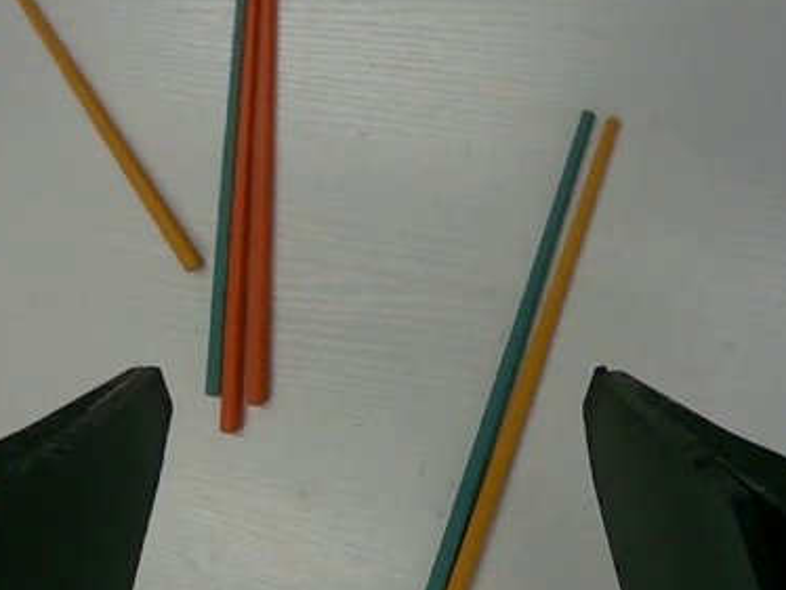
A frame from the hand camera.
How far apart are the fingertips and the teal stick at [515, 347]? 14.9 cm
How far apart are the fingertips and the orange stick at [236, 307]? 17.7 cm
